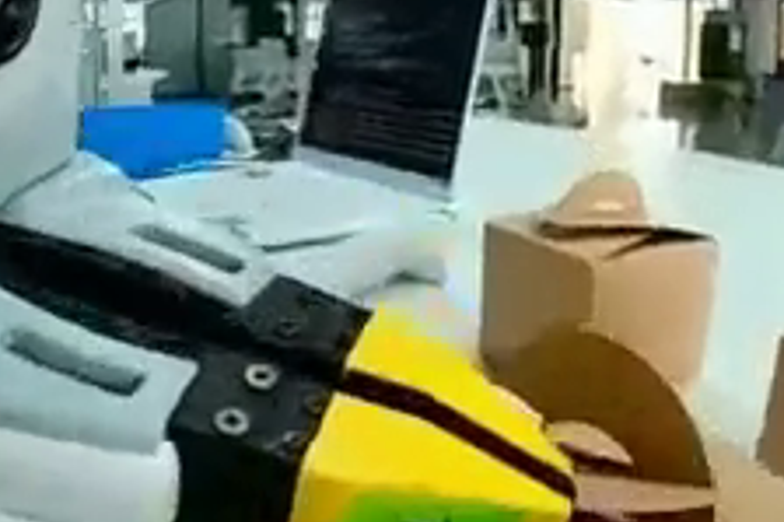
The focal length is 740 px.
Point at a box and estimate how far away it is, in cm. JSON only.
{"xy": [586, 261], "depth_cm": 34.8}
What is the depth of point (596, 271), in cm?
34.4
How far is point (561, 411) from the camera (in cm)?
15.1
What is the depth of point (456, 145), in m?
0.730
